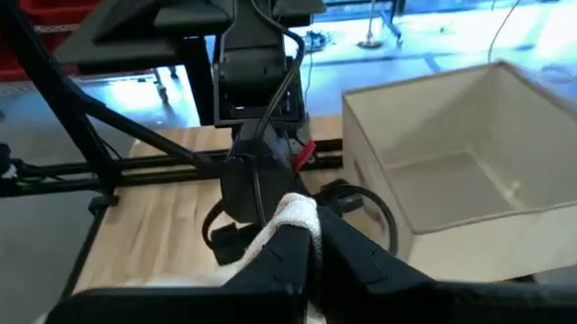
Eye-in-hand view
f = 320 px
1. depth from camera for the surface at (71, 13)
744 mm
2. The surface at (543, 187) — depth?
509 mm
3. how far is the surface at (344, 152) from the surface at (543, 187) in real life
321 mm
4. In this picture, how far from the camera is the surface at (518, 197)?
553 mm
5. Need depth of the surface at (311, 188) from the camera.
659 mm
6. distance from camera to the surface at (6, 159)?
671 mm
